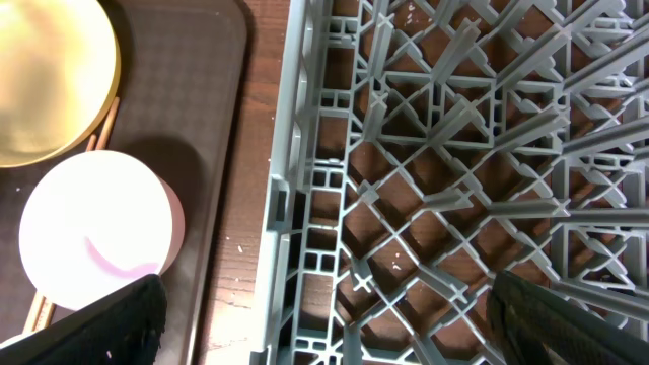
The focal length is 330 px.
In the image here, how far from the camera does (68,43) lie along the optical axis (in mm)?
312

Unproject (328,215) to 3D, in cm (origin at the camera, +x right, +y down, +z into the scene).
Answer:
(0.5, 2.9, 27.7)

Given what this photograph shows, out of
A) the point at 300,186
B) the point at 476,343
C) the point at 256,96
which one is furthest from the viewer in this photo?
the point at 256,96

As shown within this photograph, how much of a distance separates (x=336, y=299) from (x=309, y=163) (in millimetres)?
113

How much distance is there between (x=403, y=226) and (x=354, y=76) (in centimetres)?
13.1

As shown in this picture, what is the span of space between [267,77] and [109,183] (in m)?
0.161

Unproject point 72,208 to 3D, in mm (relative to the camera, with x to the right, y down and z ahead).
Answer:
(-205, 23, 268)

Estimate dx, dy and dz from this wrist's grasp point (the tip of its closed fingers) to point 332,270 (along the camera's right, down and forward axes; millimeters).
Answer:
(9, 37, 171)

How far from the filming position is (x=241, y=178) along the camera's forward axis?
0.958 feet

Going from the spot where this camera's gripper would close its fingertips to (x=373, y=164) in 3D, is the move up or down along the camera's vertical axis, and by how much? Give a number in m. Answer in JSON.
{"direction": "up", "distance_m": 0.049}

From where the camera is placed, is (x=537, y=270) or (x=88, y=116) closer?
(x=537, y=270)

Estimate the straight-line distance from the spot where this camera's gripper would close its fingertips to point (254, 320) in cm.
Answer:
9.9

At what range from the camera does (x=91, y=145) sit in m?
0.298

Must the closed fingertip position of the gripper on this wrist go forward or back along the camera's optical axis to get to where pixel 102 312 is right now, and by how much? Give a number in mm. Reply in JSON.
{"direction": "back", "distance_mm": 25}

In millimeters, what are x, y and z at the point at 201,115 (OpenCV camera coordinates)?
(-109, -60, 299)

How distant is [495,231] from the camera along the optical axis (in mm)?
270

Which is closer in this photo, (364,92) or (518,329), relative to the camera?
(518,329)

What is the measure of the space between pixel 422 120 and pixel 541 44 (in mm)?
94

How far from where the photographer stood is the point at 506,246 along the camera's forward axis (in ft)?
0.880

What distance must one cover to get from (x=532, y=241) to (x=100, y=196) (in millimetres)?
352

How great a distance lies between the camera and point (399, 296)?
0.250 metres

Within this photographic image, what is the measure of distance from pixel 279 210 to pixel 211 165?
0.124 meters

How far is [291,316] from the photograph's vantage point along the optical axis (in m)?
0.261

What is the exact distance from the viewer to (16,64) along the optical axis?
1.024ft

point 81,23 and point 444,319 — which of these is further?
point 81,23

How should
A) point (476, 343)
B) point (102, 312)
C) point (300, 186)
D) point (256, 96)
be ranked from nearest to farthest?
point (102, 312) < point (300, 186) < point (476, 343) < point (256, 96)

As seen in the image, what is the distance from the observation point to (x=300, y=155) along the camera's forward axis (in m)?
0.229
